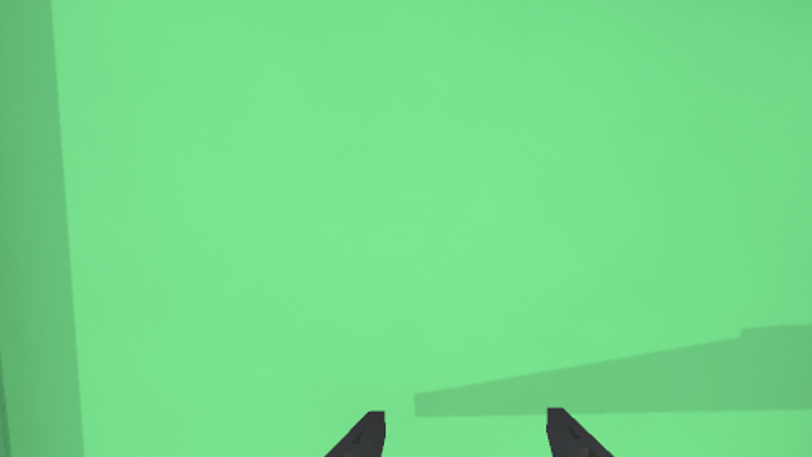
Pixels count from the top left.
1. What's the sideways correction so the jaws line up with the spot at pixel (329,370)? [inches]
Left by 1.2in
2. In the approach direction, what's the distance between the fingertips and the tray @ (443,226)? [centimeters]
~0.6cm
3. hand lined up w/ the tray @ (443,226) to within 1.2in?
No
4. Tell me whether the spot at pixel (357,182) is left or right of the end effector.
Left
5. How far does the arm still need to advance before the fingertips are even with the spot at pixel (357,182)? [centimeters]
~0.6cm
